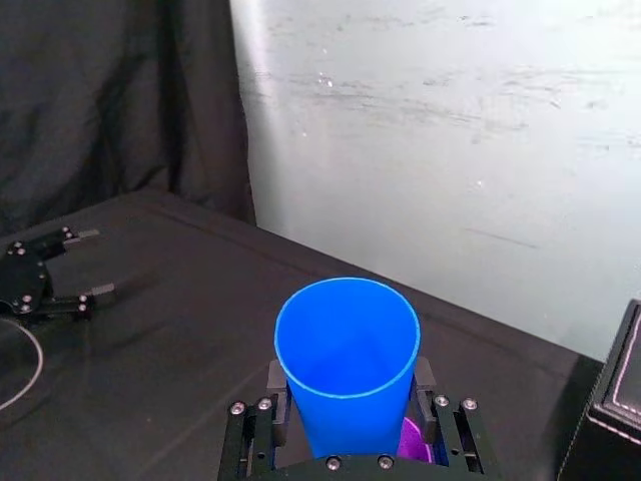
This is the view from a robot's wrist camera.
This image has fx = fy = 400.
**Question:** Let me know the depth of pixel column 532, row 38.
**Answer:** 51.7 cm

**Question:** Let me know the depth of the blue cup near column 349, row 362.
**Answer:** 19.1 cm

**Question:** Let me know the depth of pixel column 624, row 96.
**Answer:** 47.9 cm

**Question:** Let me know the depth of pixel column 420, row 404.
**Answer:** 15.7 cm

**Question:** Let me know the depth of pixel column 143, row 334.
**Answer:** 45.7 cm

**Question:** Let me know the depth of pixel column 370, row 353.
**Answer:** 18.7 cm

**Question:** Does pixel column 206, row 202 lie farther from the camera than pixel column 429, row 207? (Y/N)
**Answer:** Y

**Question:** What is the true 3D distance from the blue cup near column 349, row 362 to pixel column 206, row 202?
**Answer:** 77.2 cm

